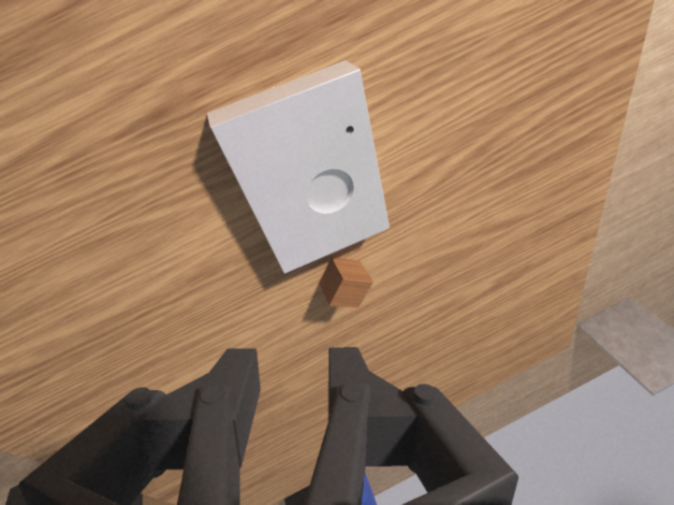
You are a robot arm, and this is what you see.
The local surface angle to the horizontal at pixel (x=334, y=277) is 90 degrees.
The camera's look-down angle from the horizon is 47 degrees.
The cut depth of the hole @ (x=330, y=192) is 0.005 metres.
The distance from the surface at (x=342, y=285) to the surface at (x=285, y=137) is 0.155 metres.
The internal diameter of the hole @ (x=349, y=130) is 0.006 metres.
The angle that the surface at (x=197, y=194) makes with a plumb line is 90 degrees.
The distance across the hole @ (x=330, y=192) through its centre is 0.040 metres.
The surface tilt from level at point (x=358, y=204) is 0 degrees.
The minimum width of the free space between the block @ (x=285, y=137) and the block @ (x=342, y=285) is 0.030 metres.
